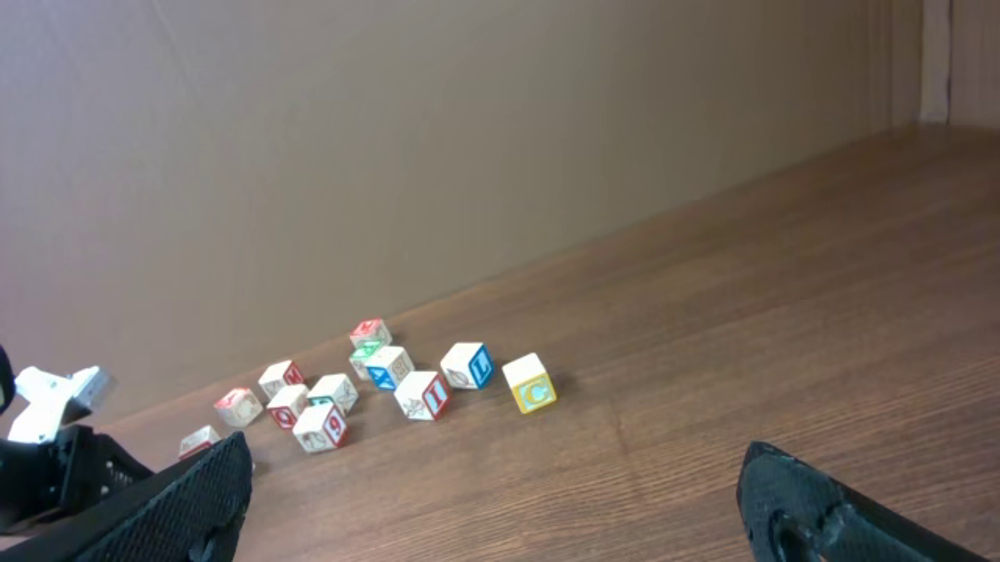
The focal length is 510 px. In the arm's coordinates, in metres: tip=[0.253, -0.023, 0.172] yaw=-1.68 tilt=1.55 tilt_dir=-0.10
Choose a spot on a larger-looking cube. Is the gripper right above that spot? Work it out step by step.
Larger-looking cube: pixel (525, 375)
Going straight down, the gripper lands: below the picture
Error right in the picture ≈ -0.035 m
Error up in the picture ≈ 0.246 m
Picture right, in the arm's axes = (cos(yaw), sin(yaw)) = (cos(-1.68), sin(-1.68)) = (-0.109, -0.994)
Picture up, in the arm's axes = (-sin(yaw), cos(yaw)) = (0.994, -0.109)
Move = error right * picture right + error up * picture up = -0.035 * (-0.109, -0.994) + 0.246 * (0.994, -0.109) = (0.248, 0.008) m
New position = tip + move = (0.253, -0.023) + (0.248, 0.008) = (0.501, -0.015) m
Length of the move = sqrt(0.248^2 + 0.008^2) = 0.248 m
Lined up (within 0.02 m)? 0.248 >= 0.02, so no
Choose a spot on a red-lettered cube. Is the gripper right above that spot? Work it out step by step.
Red-lettered cube: pixel (289, 403)
Going straight down, the gripper lands: below the picture
Error right in the picture ≈ -0.272 m
Error up in the picture ≈ 0.313 m
Picture right, in the arm's axes = (cos(yaw), sin(yaw)) = (cos(-1.68), sin(-1.68)) = (-0.109, -0.994)
Picture up, in the arm's axes = (-sin(yaw), cos(yaw)) = (0.994, -0.109)
Move = error right * picture right + error up * picture up = -0.272 * (-0.109, -0.994) + 0.313 * (0.994, -0.109) = (0.341, 0.236) m
New position = tip + move = (0.253, -0.023) + (0.341, 0.236) = (0.594, 0.213) m
Length of the move = sqrt(0.341^2 + 0.236^2) = 0.415 m
Lined up (within 0.02 m)? 0.415 >= 0.02, so no
